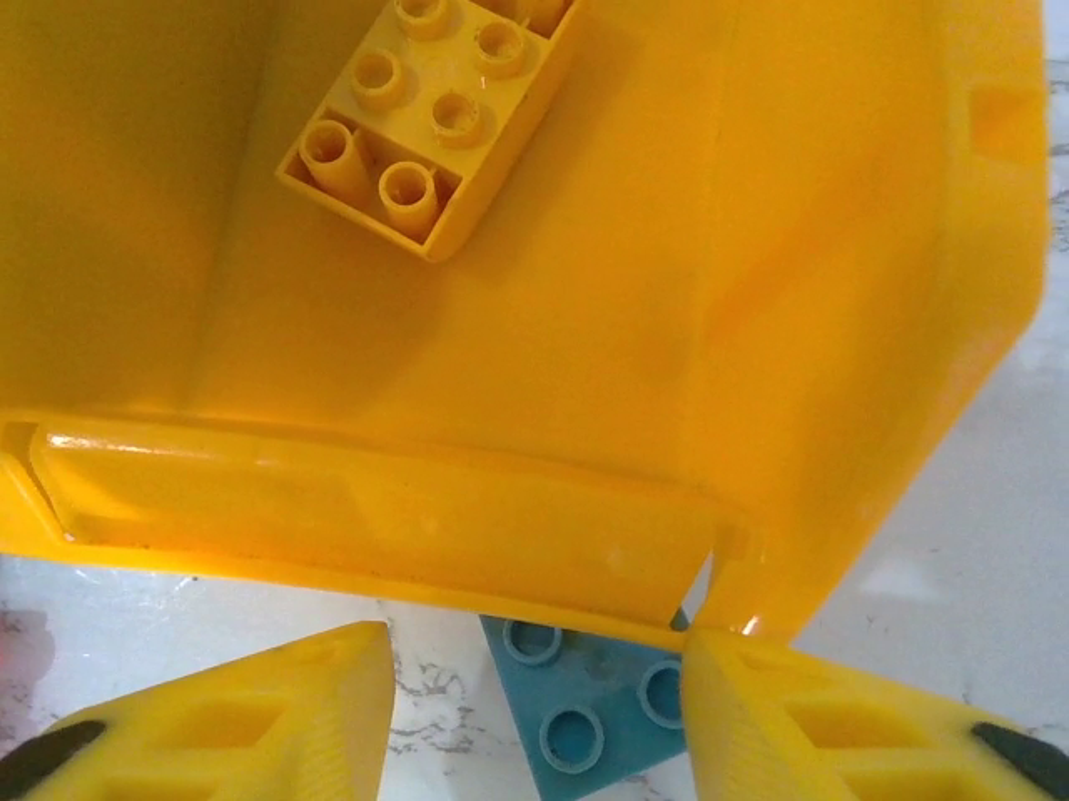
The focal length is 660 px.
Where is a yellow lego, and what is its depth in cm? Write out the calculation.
Location: (410, 146)
Endpoints: (358, 46), (523, 145)
Size in the image = √((523 − 358)² + (145 − 46)²) = 192 px
Real size ≈ 3.5 cm
Distance = focal length × real size / size in the image = 660 × 3.5 / 192 = 12.0 cm
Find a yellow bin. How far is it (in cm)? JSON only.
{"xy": [618, 454], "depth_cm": 12.9}
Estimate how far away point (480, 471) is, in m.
0.073
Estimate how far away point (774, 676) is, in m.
0.074
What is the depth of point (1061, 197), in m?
0.140
